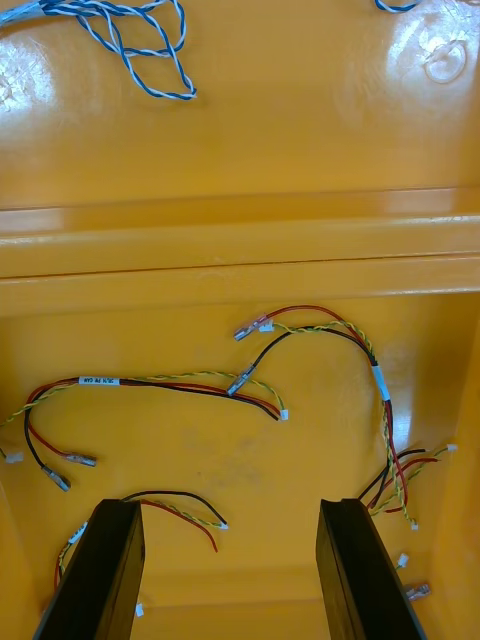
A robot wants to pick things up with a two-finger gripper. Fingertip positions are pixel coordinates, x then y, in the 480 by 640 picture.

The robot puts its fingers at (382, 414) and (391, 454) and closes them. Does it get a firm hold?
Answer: No

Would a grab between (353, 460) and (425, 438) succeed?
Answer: Yes

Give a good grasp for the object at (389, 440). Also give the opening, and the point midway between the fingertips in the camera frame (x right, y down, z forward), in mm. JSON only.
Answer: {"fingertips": [[363, 429], [410, 417]], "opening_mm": 30, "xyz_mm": [97, 65, 246]}

